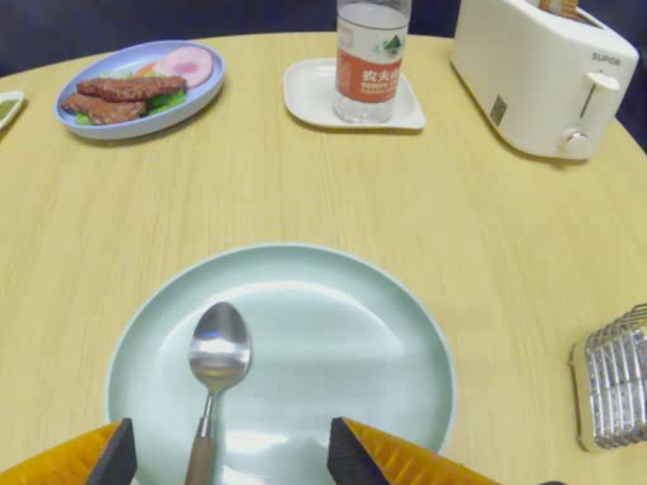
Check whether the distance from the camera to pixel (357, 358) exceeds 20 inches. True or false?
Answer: false
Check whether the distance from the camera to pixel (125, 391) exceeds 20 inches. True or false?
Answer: false
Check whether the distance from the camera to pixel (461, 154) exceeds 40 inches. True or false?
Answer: false
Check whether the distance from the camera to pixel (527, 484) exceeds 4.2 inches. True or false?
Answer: true
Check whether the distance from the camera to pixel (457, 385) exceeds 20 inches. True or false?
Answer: false
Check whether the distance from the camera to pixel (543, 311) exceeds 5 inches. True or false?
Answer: true
